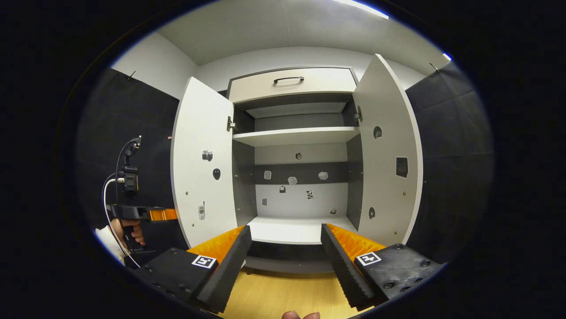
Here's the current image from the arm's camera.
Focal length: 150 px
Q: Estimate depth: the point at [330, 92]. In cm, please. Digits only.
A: 42.9
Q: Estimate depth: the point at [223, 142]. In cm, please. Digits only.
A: 43.5
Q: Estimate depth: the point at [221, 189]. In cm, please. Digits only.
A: 41.2
